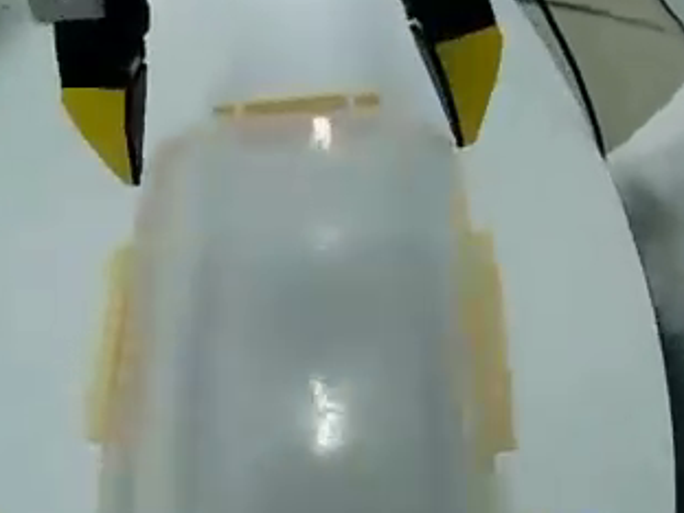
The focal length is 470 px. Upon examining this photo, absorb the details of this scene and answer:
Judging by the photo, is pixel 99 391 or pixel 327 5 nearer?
pixel 99 391

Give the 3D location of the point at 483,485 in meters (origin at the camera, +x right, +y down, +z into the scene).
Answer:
(0.061, 0.090, 0.167)

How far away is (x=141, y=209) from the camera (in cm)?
23.2

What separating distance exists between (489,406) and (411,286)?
0.209 feet

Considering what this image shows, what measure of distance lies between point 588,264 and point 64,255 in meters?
0.276

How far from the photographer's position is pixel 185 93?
0.273 metres

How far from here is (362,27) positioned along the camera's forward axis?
29.8cm

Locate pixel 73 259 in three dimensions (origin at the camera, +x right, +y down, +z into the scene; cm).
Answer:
(-14.3, -0.1, 21.9)

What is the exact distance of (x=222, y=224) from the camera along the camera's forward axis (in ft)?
0.739

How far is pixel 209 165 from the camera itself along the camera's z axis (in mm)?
244

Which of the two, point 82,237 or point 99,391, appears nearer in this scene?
point 99,391

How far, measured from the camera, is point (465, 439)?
176 mm

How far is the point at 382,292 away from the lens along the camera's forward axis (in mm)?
206

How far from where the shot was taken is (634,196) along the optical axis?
24.0cm

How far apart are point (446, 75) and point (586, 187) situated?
0.154 metres

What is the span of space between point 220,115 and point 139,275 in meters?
0.109

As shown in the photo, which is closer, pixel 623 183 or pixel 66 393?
pixel 66 393

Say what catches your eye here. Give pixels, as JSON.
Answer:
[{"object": "clear plastic food container", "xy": [308, 375]}]
